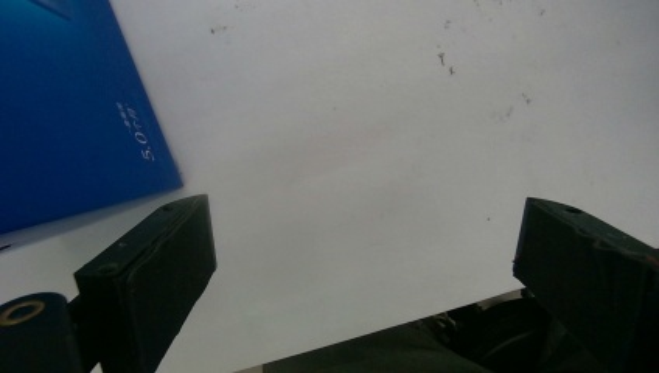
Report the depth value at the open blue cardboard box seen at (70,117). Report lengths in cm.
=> Roughly 14.4 centimeters
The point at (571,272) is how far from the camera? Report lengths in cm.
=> Roughly 7.7 centimeters
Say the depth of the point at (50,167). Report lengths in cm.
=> Roughly 12.7 centimeters
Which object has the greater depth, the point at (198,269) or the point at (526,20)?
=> The point at (526,20)
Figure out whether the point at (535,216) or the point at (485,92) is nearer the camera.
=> The point at (535,216)
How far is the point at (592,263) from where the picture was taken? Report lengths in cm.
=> Roughly 7.0 centimeters
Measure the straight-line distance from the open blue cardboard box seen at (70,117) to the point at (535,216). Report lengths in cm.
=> Roughly 17.9 centimeters
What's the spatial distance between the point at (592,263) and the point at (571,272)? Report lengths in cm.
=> Roughly 0.7 centimeters
